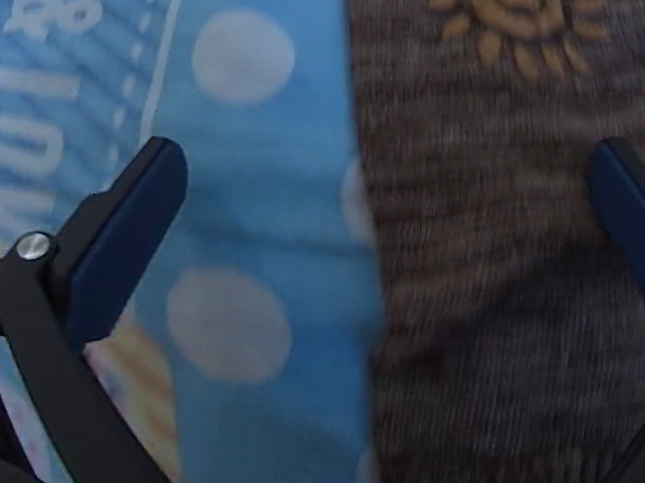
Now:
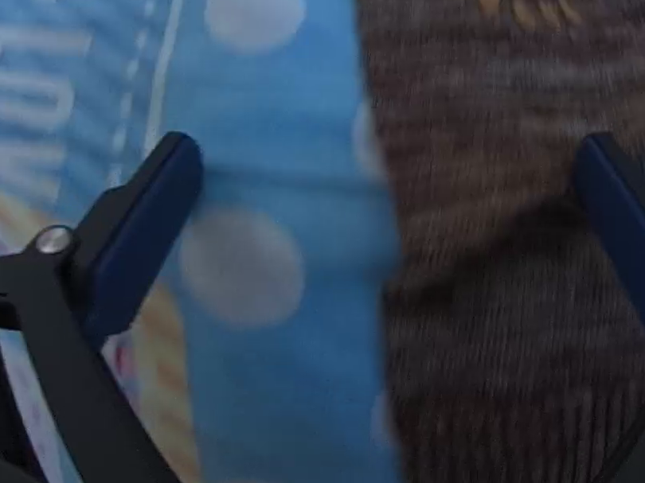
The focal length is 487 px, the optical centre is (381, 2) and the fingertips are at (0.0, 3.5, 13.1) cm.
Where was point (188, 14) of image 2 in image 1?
[175, 60]
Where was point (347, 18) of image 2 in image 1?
[338, 67]
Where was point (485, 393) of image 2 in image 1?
[471, 454]
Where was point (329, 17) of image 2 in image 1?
[319, 66]
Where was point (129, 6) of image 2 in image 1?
[117, 49]
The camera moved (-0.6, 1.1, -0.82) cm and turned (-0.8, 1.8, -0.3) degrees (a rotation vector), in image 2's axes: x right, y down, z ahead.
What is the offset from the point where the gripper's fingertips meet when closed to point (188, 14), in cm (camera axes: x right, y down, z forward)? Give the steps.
Same point in image 1: (175, 60)
Lens distortion: large, but it mostly cancels out here
Without the rotation = (175, 60) rotated by (0.8, -1.8, 0.3) degrees = (157, 53)
Disparity in y = 53 - 14 = 39 px
Pixels from centre = 53 - 2 = 51 px
Depth = (focal length * move down - pixels from centre * move ahead) / disparity = (487 * 1.1 - 51 * (-0.82)) / 39 = (535.7 - (-41.82)) / 39 = 577.52 / 39 = 14.8 cm
Right of the camera ≈ -6.2 cm
Down from the camera ≈ 0.4 cm
Offset = (right, down, depth) - fingertips = (-6.2, 0.4, 14.8) - (0.0, 3.5, 13.1) = (-6.2, -3.1, 1.7) cm
Would closing now pinch that exact spot? no
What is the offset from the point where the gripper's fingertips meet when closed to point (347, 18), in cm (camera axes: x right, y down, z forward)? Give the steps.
Same point in image 1: (338, 67)
Lens distortion: small
Without the rotation = (338, 67) rotated by (0.8, -1.8, 0.3) degrees = (322, 60)
Disparity in y = 60 - 18 = 42 px
Pixels from centre = 60 - 2 = 58 px
Depth = (focal length * move down - pixels from centre * move ahead) / disparity = (487 * 1.1 - 58 * (-0.82)) / 42 = (535.7 - (-47.56)) / 42 = 583.26 / 42 = 13.9 cm
Right of the camera = (x - centre x) * depth / focal length = (347 - 381) * 13.9 / 487 = -1.0 cm
Down from the camera = (y - centre y) * depth / focal length = (18 - 2) * 13.9 / 487 = 0.5 cm
Offset = (right, down, depth) - fingertips = (-1.0, 0.5, 13.9) - (0.0, 3.5, 13.1) = (-1.0, -3.0, 0.8) cm
Would closing now pinch that exact spot? no
